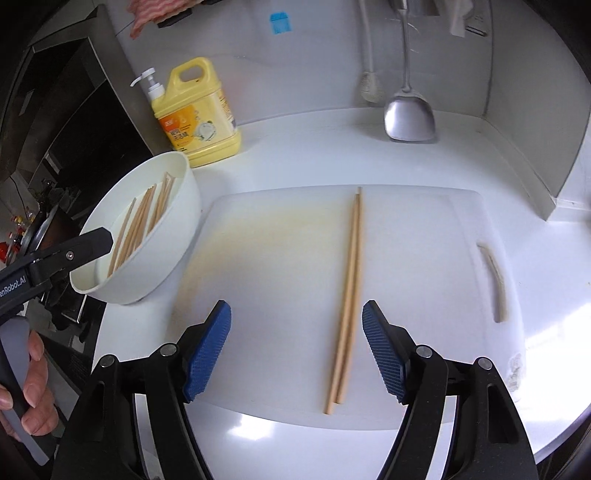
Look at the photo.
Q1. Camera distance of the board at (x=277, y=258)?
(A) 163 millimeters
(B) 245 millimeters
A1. (B)

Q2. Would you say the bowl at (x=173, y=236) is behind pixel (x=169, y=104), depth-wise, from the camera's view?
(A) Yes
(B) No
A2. (B)

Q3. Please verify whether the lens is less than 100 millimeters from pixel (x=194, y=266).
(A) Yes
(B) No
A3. (B)

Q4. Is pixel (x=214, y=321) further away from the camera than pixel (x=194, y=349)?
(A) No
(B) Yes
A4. (B)

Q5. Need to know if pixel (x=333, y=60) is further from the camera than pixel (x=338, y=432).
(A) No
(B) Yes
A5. (B)

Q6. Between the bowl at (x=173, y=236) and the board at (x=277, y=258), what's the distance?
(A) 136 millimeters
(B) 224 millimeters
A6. (A)

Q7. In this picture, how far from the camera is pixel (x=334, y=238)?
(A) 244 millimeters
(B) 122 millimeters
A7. (A)

